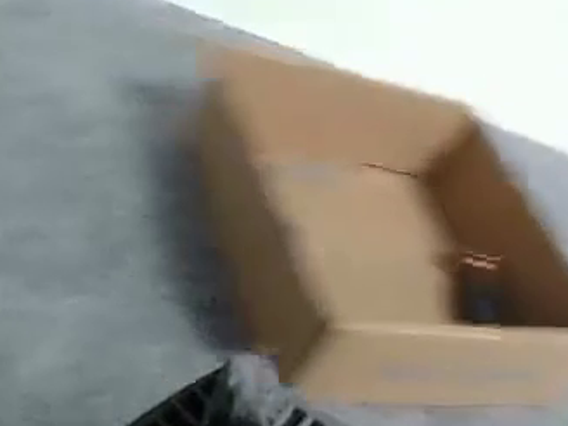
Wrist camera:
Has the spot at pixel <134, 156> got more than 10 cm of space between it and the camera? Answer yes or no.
Yes
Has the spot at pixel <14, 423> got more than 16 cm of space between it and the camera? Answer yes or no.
Yes
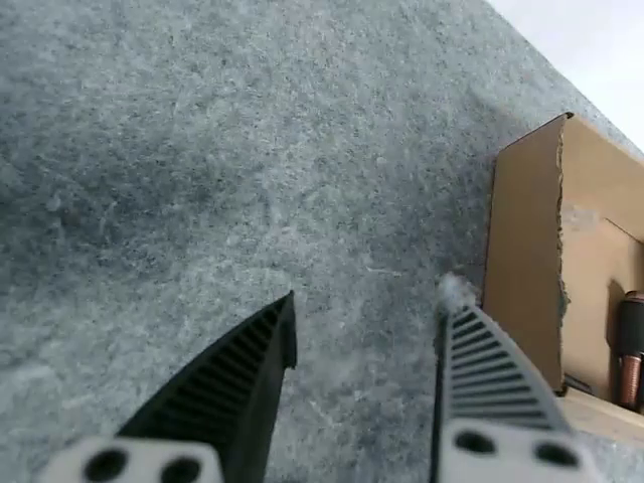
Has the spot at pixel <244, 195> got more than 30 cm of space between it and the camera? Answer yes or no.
No
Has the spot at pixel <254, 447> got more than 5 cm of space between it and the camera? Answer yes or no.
Yes
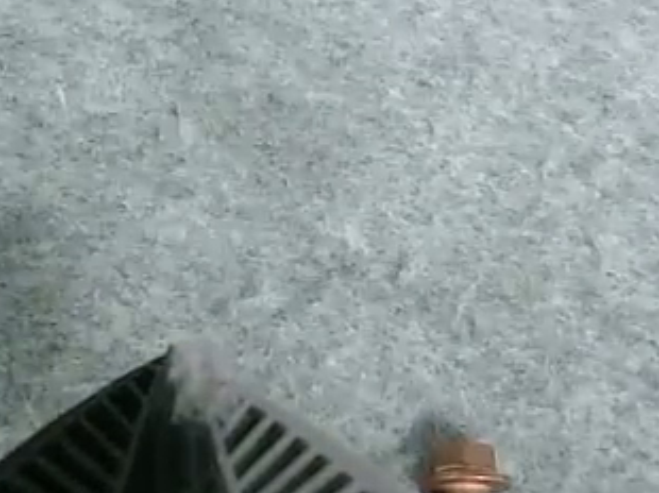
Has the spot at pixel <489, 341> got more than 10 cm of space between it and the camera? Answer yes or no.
Yes
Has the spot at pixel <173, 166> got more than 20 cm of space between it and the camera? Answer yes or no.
Yes
